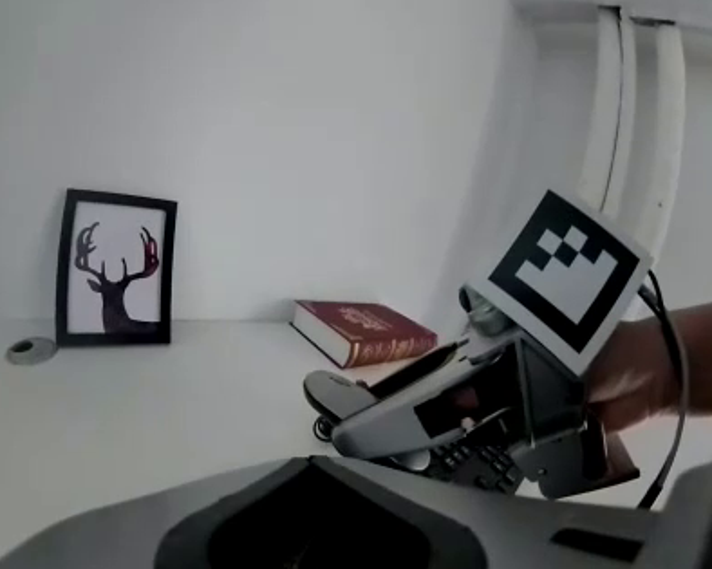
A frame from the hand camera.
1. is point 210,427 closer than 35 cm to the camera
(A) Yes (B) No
(A) Yes
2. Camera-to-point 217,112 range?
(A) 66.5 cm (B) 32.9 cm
(B) 32.9 cm
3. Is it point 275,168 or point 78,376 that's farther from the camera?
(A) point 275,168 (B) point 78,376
(A) point 275,168
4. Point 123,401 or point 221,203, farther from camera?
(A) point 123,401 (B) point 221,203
(B) point 221,203
